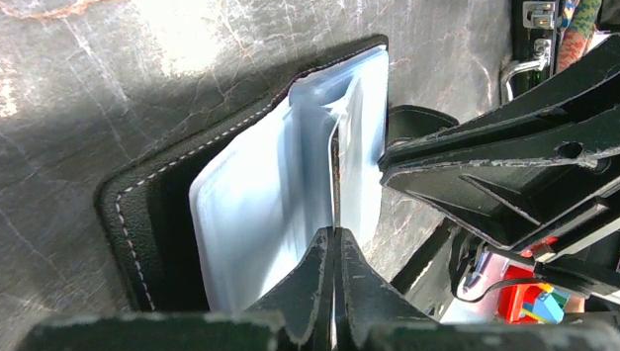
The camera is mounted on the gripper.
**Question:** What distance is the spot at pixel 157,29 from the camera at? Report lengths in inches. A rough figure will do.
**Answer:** 4 in

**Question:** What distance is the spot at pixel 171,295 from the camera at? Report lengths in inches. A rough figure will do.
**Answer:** 5 in

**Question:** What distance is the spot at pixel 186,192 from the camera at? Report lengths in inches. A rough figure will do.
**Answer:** 5 in

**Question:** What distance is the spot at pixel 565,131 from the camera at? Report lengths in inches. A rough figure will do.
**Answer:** 7 in

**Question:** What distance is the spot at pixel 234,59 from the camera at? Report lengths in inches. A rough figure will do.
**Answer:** 5 in

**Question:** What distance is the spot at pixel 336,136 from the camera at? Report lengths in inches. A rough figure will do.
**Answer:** 6 in

